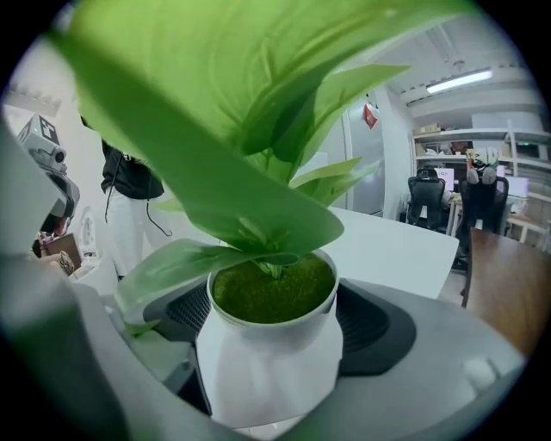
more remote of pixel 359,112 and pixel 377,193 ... pixel 377,193
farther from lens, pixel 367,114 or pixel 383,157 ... pixel 383,157
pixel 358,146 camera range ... 65 centimetres
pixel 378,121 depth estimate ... 70 centimetres
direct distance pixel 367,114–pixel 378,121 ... 18 centimetres
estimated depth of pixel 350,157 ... 65 centimetres
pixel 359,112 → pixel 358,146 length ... 26 centimetres
